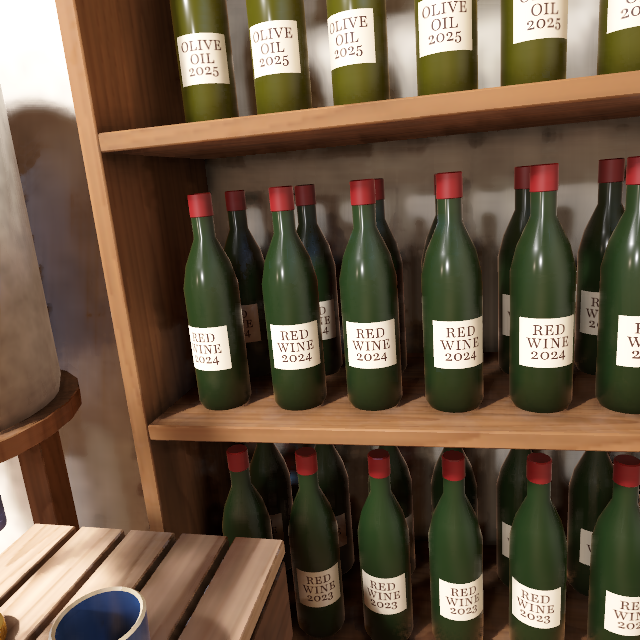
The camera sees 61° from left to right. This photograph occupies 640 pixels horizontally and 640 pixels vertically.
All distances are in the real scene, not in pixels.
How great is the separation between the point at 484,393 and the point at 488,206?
12.07 inches

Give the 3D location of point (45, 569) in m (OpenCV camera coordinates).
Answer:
(-0.327, 0.297, 0.646)

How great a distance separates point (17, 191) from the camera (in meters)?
0.80

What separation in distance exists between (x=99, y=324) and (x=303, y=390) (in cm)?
53.8

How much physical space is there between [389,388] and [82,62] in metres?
0.53

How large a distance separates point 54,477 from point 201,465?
0.27 m

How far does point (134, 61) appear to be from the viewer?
714mm

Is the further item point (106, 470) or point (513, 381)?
point (106, 470)

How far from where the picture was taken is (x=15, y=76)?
963 millimetres

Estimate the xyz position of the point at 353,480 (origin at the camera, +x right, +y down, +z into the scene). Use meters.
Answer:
(0.064, 0.304, 1.028)

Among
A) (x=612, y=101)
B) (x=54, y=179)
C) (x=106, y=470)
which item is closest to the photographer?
(x=612, y=101)

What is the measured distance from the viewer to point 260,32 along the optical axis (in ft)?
2.21

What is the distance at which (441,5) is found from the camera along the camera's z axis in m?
0.62

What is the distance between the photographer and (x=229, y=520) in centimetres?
80.2

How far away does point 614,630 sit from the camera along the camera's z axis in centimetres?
71.1

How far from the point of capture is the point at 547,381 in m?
0.64

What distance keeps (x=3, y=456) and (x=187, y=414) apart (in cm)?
24.3

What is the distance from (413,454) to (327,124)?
634 millimetres

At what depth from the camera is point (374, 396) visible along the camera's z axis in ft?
2.29

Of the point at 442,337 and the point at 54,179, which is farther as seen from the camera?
the point at 54,179

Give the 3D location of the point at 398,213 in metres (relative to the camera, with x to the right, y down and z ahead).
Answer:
(0.128, -0.174, 0.885)

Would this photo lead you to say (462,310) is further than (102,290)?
No

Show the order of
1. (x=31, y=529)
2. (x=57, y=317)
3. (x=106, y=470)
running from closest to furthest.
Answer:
(x=31, y=529)
(x=57, y=317)
(x=106, y=470)
